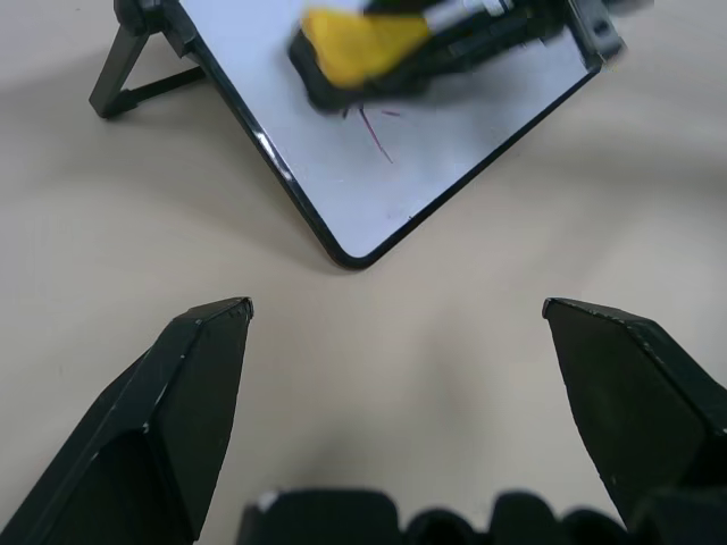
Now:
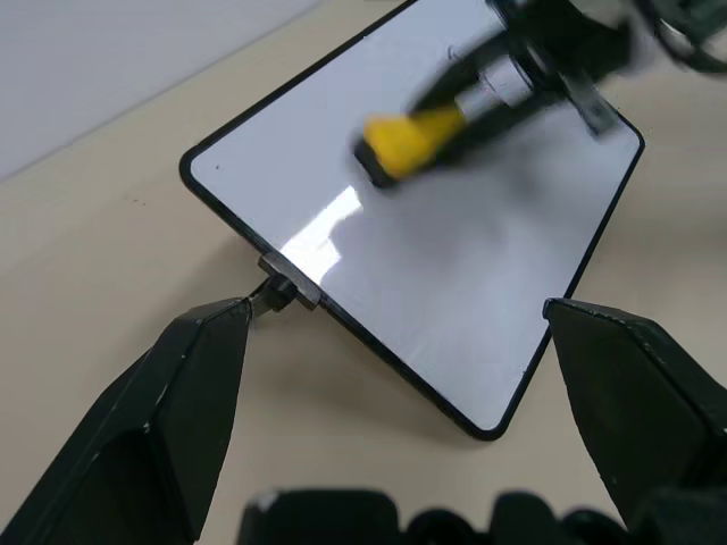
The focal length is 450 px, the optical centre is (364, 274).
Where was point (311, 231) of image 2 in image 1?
out of view
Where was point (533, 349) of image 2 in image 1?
[428, 201]
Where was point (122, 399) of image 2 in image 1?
on the gripper
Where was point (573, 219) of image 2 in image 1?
[505, 103]
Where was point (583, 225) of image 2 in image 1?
[514, 112]
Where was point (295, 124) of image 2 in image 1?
out of view
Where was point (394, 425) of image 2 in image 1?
[255, 239]
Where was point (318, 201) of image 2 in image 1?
out of view
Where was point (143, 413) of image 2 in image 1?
on the gripper
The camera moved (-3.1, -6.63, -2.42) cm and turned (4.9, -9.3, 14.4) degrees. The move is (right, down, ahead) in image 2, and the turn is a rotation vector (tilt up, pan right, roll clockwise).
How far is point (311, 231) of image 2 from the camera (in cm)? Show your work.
Match in image 1: out of view, so can't triangulate
Depth: about 21.5 cm
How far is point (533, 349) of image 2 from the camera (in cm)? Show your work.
Match in image 1: (428, 201)
Lens distortion: small
Without the rotation = (428, 201) rotated by (-4.9, 9.3, -14.4) degrees = (487, 215)
Disparity in y = 215 - 349 = -134 px
Pixels from centre = 215 - 274 = -59 px
Depth = (focal length * move down - pixels from centre * move ahead) / disparity = (450 * (-6.63) - (-59) * (-2.42)) / (-134) = (-2983.5 - 142.78) / (-134) = -3126.28 / (-134) = 23.3 cm
